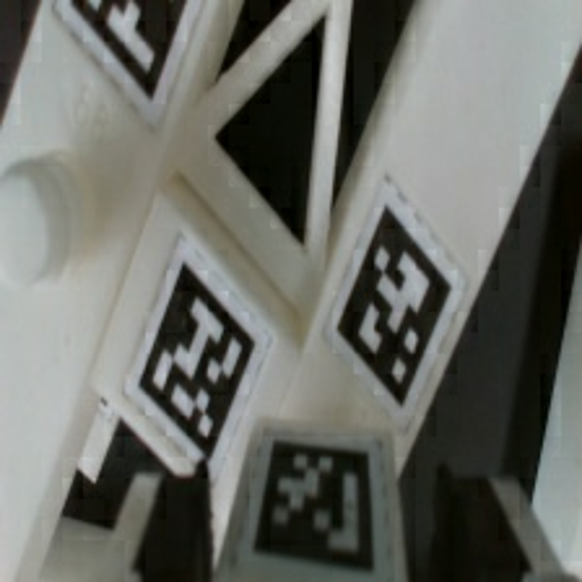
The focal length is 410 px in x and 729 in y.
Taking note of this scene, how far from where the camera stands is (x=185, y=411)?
10.1 cm

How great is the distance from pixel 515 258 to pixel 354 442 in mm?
160

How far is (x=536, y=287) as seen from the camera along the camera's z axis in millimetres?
202

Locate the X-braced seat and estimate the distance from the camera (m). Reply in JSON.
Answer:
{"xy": [274, 118], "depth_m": 0.186}

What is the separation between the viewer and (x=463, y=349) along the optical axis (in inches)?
8.04

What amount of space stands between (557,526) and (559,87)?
0.148 meters

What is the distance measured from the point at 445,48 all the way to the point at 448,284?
3.1cm

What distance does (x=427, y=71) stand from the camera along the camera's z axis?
0.312 ft

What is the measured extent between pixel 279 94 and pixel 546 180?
0.129m

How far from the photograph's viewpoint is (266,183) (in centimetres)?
18.9

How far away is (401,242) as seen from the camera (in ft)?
0.326

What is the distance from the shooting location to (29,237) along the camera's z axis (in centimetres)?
7.8

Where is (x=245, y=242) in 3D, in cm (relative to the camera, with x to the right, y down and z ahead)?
(-1.3, -0.6, 10.6)

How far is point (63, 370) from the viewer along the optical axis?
97 mm

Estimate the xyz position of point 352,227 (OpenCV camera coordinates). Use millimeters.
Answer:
(14, -8, 99)

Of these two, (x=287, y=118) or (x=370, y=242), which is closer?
(x=370, y=242)

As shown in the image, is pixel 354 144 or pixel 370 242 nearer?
pixel 370 242

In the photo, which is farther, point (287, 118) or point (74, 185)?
point (287, 118)
